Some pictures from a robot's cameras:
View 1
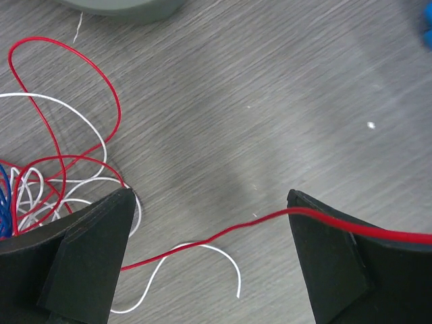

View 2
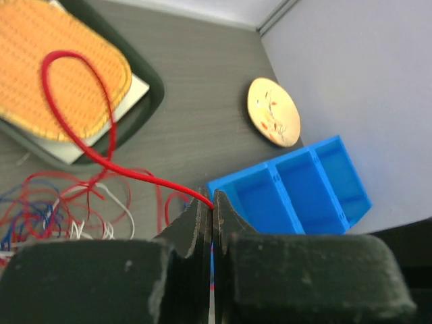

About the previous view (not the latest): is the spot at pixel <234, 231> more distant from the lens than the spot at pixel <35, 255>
yep

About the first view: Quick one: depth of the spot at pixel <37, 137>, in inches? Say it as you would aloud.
eight inches

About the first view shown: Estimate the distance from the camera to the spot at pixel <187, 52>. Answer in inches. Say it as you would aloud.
eight inches

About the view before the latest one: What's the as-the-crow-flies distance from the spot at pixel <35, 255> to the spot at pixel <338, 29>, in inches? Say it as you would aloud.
nine inches

